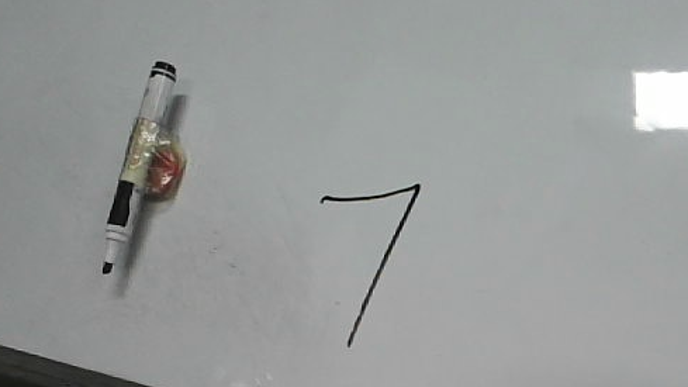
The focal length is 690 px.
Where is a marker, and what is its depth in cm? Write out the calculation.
Pixel: (131, 183)
Endpoints: (107, 273), (165, 62)
Size in the image = √((165 - 107)² + (273 - 62)²) = 219 px
Actual size ≈ 13.8 cm
Distance from the camera = focal length · actual size / size in the image = 690 · 13.8 / 219 = 43.5 cm
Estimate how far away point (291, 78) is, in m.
0.431
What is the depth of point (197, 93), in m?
0.460
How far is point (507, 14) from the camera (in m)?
0.380
